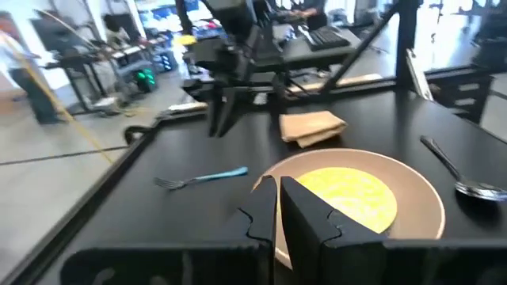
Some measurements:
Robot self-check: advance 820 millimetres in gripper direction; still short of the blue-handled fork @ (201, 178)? no
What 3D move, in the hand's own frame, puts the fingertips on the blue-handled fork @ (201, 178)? 113 millimetres left, then 170 millimetres down, then 337 millimetres forward
